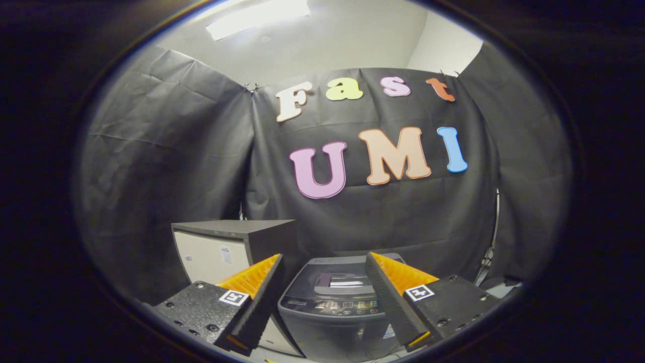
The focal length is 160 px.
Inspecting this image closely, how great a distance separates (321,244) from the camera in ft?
2.65

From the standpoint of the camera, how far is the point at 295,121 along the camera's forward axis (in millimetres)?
889

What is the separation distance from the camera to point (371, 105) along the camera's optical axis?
80.3 centimetres

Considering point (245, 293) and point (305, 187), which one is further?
point (305, 187)

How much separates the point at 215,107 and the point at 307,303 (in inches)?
46.23

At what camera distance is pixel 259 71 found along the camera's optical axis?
1.08m

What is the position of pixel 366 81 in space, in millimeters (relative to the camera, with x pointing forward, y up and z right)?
(831, 787, 259)

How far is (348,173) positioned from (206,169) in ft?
2.42

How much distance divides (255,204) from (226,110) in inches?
28.76

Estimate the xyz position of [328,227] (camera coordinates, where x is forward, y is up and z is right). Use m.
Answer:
(0.793, -0.219, 0.012)

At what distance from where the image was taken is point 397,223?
716 millimetres

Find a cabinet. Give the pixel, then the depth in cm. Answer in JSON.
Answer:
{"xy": [227, 244], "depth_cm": 28.0}

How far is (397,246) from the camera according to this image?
2.323 feet

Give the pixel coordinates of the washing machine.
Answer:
[330, 313]

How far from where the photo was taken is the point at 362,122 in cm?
79.5

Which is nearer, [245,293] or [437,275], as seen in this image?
[245,293]

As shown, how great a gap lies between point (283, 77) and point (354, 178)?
1122mm

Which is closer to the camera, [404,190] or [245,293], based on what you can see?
[245,293]

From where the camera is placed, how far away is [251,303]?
61 mm
